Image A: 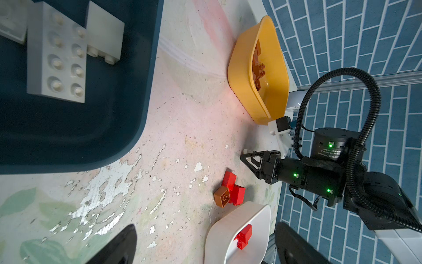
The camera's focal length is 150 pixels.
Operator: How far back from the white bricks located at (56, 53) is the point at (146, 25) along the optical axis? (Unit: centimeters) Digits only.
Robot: 2.9
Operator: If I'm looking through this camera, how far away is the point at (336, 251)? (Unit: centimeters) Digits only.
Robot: 61.7
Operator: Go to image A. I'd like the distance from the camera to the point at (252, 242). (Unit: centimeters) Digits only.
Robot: 46.8
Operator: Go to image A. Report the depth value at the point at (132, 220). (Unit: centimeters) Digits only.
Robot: 21.0
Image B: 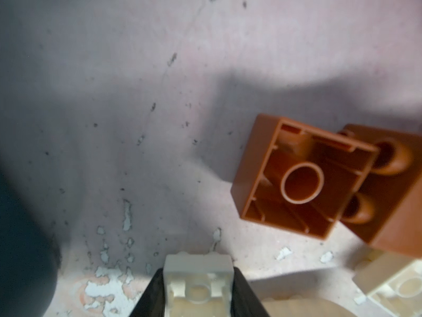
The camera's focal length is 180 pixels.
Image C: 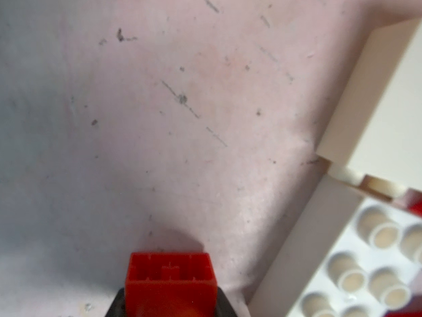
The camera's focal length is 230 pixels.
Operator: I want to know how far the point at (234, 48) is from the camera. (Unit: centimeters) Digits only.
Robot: 7.2
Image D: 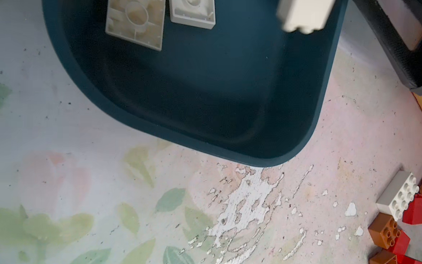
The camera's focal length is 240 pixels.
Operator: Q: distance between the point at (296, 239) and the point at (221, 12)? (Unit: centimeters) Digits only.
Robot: 21.7
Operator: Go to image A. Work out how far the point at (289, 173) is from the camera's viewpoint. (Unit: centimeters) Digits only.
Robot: 30.8
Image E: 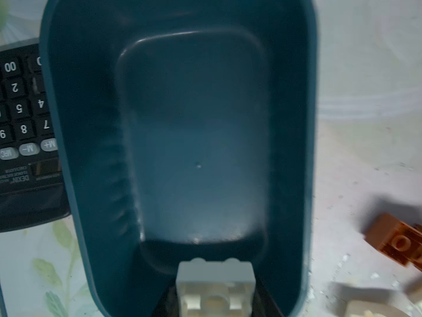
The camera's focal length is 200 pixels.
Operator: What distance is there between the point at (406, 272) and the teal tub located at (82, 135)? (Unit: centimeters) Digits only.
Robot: 32.8
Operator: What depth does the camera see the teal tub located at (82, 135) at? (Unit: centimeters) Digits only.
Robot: 14.8
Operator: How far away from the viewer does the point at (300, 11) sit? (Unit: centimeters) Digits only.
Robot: 11.2
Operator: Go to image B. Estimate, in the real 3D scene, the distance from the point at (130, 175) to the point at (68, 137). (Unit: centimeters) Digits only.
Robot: 2.8
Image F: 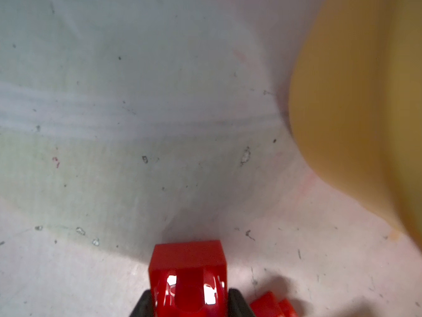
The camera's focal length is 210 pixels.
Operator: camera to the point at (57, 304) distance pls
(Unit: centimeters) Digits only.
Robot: 10.0
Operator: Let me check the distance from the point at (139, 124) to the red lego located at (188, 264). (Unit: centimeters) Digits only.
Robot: 6.0
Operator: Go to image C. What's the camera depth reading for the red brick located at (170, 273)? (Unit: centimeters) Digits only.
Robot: 7.9
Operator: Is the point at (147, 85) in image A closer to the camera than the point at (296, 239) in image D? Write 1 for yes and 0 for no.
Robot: 1
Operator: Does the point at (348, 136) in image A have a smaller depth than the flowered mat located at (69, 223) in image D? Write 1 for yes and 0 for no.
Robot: 0
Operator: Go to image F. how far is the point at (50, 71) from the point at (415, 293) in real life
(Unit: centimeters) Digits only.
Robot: 20.4
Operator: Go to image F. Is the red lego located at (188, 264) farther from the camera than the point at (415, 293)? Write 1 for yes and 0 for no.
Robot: 0
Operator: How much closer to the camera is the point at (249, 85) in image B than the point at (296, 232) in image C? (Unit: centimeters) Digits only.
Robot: 2.4
